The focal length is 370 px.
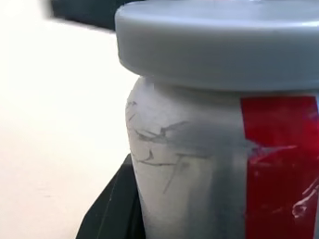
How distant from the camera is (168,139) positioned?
8.1 cm

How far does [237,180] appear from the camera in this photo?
0.076 meters

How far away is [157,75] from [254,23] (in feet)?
0.077

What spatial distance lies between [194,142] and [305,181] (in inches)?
0.98

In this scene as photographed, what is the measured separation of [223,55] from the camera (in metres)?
0.072

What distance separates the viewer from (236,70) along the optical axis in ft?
0.237

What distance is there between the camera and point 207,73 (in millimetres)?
74

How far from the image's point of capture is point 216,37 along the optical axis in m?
0.071

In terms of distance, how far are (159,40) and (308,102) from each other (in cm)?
3.4

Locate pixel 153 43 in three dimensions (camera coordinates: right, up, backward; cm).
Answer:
(-0.1, 1.6, -7.8)

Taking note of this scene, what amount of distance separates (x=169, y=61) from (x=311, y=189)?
41 mm

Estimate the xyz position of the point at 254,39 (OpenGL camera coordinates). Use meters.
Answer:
(0.018, 0.015, -0.069)

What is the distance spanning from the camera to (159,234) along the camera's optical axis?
0.094m

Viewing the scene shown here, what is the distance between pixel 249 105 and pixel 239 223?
0.027 meters

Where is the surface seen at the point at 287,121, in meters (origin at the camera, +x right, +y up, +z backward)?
(0.026, 0.000, -0.072)

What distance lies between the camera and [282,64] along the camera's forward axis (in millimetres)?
70

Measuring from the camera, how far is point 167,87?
8.3 centimetres
